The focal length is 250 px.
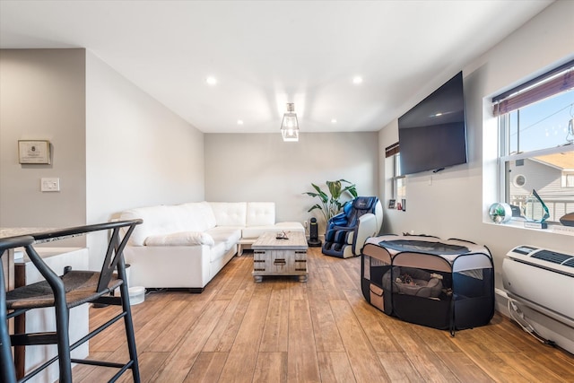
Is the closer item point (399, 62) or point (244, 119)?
point (399, 62)

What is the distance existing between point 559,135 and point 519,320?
4.75 feet

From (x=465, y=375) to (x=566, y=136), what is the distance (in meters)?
1.81

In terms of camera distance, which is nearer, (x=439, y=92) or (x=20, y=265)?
(x=20, y=265)

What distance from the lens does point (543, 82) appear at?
1.90 meters

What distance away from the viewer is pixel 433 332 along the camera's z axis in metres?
1.88

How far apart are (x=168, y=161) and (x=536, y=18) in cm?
427

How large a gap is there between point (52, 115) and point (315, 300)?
3.04 m

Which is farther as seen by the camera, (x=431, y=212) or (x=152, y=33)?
(x=431, y=212)

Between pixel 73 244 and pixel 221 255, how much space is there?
154 cm

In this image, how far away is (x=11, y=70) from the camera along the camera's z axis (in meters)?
2.25

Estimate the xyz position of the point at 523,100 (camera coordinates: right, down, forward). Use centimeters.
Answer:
(198, -77, 206)

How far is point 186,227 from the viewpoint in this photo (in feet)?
11.4

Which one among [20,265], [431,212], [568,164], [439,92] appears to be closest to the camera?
[20,265]

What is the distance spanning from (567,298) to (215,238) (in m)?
3.36

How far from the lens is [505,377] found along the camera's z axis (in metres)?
1.43

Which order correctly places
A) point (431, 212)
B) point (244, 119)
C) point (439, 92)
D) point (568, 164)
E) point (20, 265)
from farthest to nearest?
point (244, 119) → point (431, 212) → point (439, 92) → point (568, 164) → point (20, 265)

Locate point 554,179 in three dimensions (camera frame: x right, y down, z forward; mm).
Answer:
(2080, -91, 1908)

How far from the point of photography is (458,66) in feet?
8.53

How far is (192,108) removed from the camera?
12.5 ft

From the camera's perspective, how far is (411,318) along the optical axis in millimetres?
2008

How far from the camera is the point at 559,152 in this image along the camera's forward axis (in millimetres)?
1833

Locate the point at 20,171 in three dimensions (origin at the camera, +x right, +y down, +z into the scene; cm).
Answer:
(-245, -18, 226)
